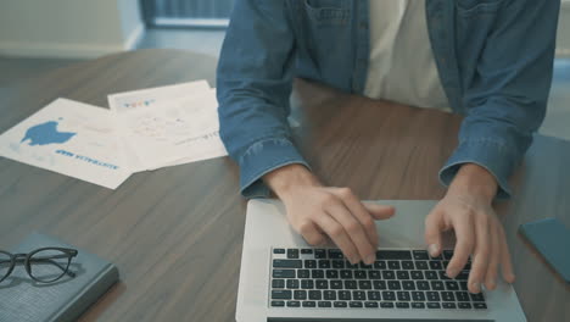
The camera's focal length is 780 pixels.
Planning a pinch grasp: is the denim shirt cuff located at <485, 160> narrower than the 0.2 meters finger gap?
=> Yes
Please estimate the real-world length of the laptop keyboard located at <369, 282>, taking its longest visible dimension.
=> Approximately 0.274 meters
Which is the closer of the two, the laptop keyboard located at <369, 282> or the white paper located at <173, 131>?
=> The laptop keyboard
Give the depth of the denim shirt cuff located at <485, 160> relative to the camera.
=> Approximately 1.165 meters
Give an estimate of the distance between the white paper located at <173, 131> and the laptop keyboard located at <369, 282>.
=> Approximately 0.481 meters
